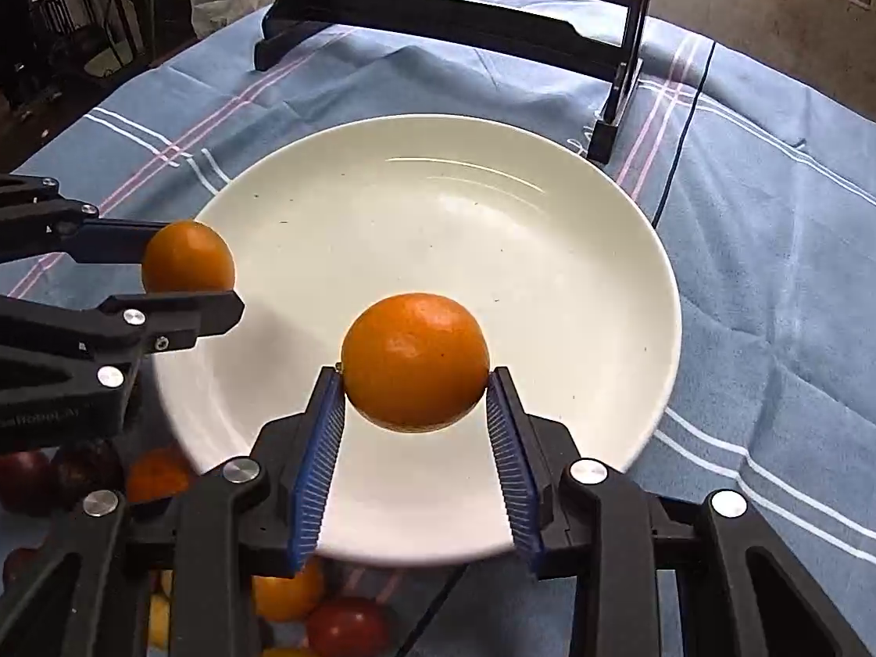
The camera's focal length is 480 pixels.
[request] Does the orange near (415, 363) measure wider than 1 cm across? Answer yes or no.
[reply] yes
[request] Find the depth of the white plate near (484, 215).
[reply] Approximately 27.9 cm.
